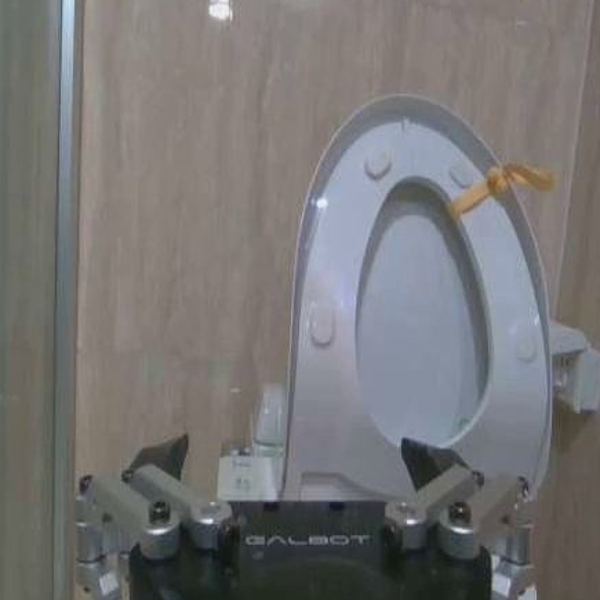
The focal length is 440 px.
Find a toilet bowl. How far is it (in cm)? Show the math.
Location: (420, 338)
Opposite edges: (294, 297), (545, 297)
Size in pixels = 545 − 294 = 251 px
Actual size ≈ 35.6 cm
Distance = focal length × actual size ÷ size in pixels = 440 × 35.6 ÷ 251 = 62.4 cm
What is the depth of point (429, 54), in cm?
93.5
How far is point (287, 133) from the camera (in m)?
0.907
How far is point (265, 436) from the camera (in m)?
0.774
